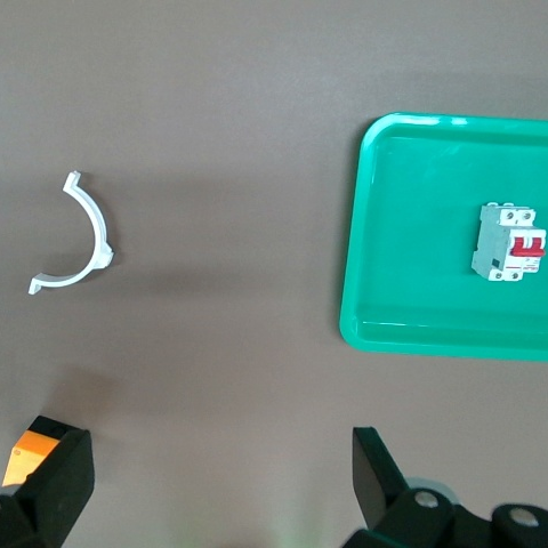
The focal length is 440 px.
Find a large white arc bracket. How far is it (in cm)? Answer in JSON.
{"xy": [103, 254], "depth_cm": 49.6}
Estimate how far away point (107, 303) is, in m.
0.532
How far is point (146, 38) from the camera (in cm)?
44.4
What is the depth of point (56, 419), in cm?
58.4
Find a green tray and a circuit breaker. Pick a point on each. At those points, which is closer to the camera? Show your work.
Green tray: pixel (429, 168), depth ≈ 47.7 cm
Circuit breaker: pixel (512, 246), depth ≈ 43.2 cm
Comparison: 43.2 < 47.7
Closer: circuit breaker
